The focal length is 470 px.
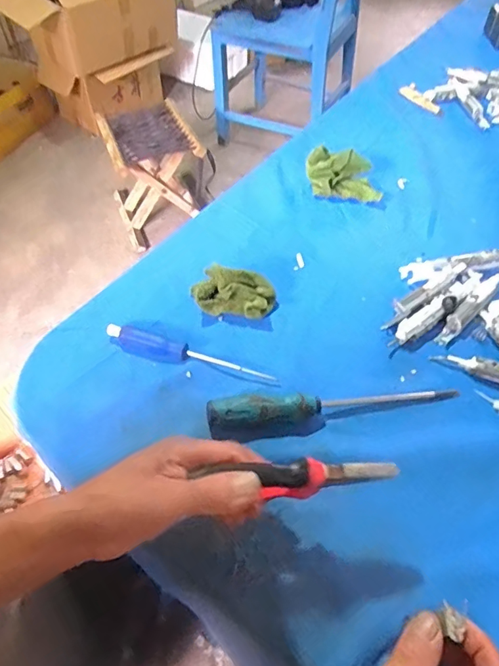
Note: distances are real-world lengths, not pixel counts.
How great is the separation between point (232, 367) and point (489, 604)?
0.296 metres

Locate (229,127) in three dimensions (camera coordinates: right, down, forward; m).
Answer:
(-0.082, -0.838, 1.929)

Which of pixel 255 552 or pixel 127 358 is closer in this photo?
pixel 255 552

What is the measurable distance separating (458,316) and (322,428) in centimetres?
20.8

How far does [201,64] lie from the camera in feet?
6.051

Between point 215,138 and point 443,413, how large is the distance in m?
1.688

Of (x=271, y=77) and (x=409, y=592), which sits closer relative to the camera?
(x=409, y=592)

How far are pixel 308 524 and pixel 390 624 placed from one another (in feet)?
0.302

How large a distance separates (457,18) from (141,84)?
1.358 meters

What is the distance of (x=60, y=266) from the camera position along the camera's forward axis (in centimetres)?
152.3

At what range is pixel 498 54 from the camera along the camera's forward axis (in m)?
0.995

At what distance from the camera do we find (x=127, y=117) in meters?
1.443

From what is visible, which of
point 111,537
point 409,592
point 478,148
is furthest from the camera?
point 478,148

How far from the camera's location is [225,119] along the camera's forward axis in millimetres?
1896

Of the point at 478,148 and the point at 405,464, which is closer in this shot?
the point at 405,464

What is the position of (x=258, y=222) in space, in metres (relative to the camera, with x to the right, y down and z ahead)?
(0.012, -0.150, 0.642)

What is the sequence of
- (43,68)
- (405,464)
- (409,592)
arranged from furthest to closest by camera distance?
(43,68) → (405,464) → (409,592)

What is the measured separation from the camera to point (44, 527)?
0.306 metres

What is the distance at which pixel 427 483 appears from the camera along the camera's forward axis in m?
0.429

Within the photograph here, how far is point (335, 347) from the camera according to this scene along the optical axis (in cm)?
52.1

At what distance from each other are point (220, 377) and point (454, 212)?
0.426m

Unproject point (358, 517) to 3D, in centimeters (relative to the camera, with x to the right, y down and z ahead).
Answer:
(9.5, 16.0, 41.0)

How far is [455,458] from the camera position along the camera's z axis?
1.443 ft
